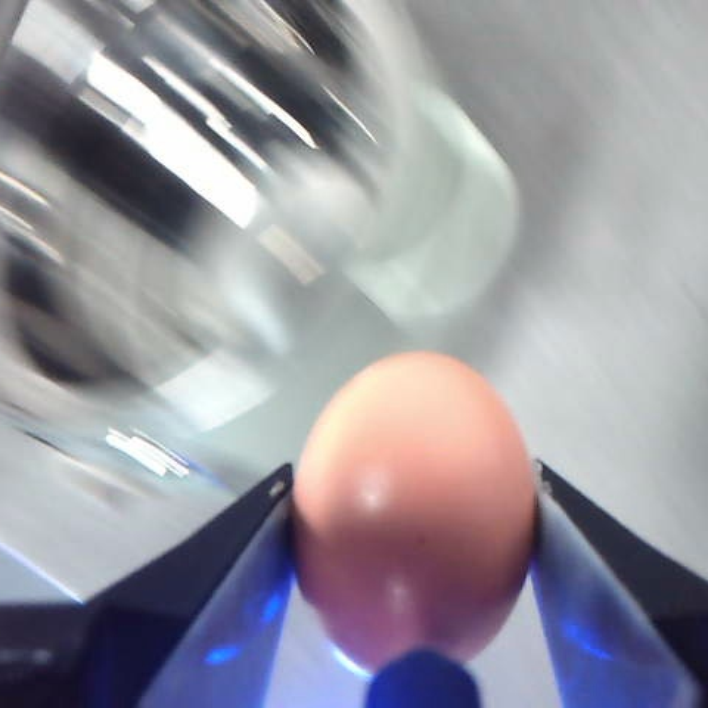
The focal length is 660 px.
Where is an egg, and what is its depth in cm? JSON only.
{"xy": [416, 487], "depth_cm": 9.9}
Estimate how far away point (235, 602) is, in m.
0.090
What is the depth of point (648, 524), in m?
0.297
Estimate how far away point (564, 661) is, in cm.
10.4
